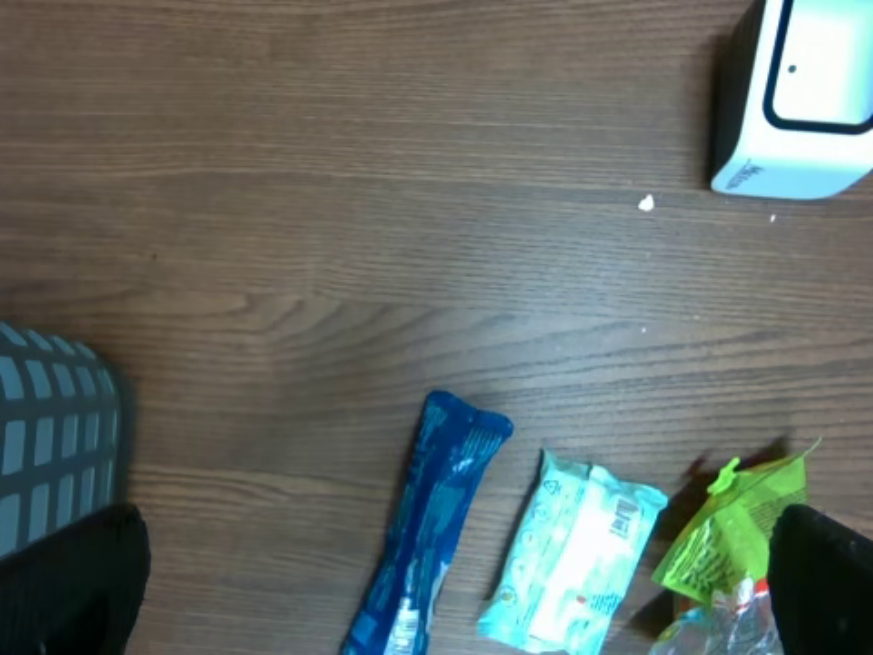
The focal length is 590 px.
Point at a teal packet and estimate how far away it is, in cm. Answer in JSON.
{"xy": [590, 515], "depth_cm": 37.3}
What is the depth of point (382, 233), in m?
0.419
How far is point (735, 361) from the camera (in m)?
0.409
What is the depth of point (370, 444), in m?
0.410
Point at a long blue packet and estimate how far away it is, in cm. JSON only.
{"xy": [466, 433], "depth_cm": 37.7}
